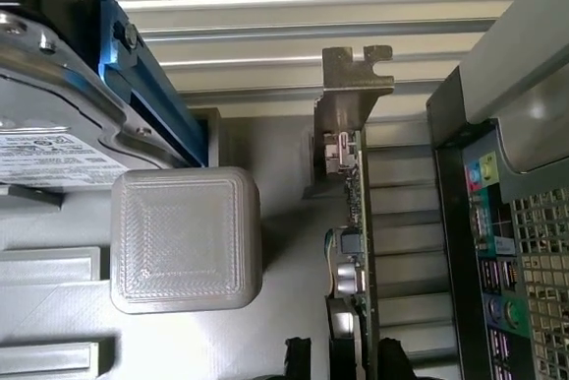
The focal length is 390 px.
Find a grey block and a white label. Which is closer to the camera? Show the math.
Grey block: at (184, 240), depth ~ 7.4 cm
White label: at (49, 153), depth ~ 13.5 cm
Comparison: 7.4 < 13.5
Closer to the camera: grey block
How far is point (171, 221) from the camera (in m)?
0.07
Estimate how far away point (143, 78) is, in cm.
11.0
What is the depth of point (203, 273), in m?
0.07
